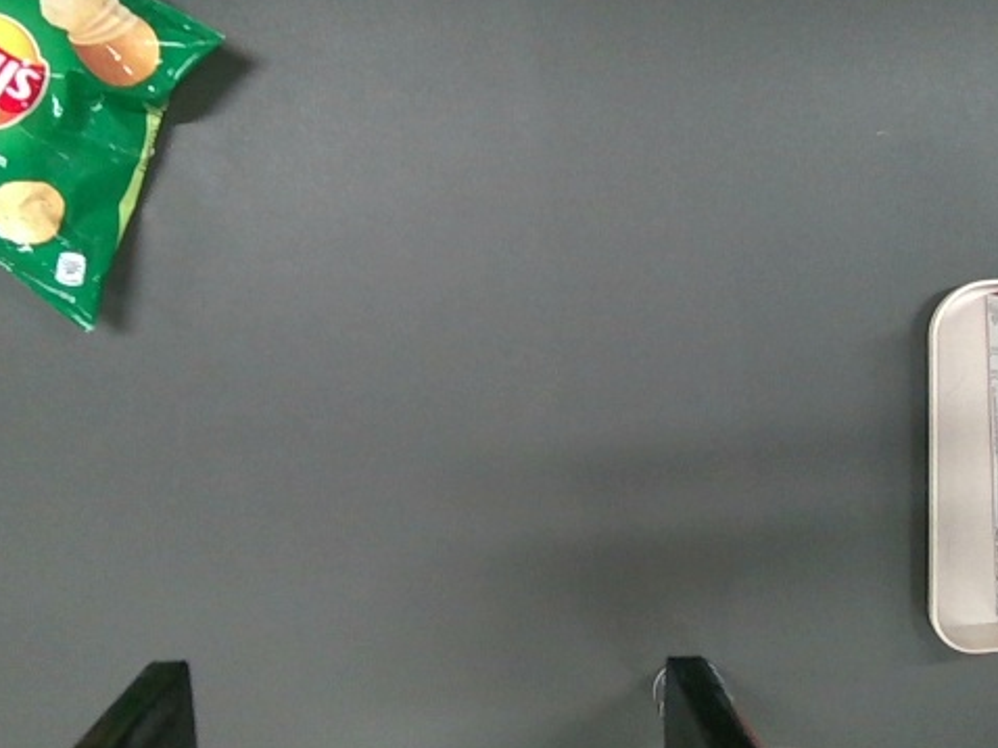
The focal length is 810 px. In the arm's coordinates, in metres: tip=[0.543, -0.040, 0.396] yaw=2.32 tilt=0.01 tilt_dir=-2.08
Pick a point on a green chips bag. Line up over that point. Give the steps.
Green chips bag: at (46, 67)
Where the gripper would land: (463, 388)
Error right in the picture ≈ -0.230 m
Error up in the picture ≈ 0.196 m
Picture right, in the arm's axes = (cos(yaw), sin(yaw)) = (cos(2.32), sin(2.32)) = (-0.681, 0.732)
Picture up, in the arm's axes = (-sin(yaw), cos(yaw)) = (-0.732, -0.681)
Move = error right · picture right + error up · picture up = -0.230 · (-0.681, 0.732) + 0.196 · (-0.732, -0.681) = (0.013, -0.302) m
Target = tip + move = (0.543, -0.040) + (0.013, -0.302) = (0.556, -0.342) m
Distance to move = √(0.013² + (-0.302)²) = 0.302 m
Lined up to begin with (within 0.02 m)? 0.302 ≥ 0.02, so no
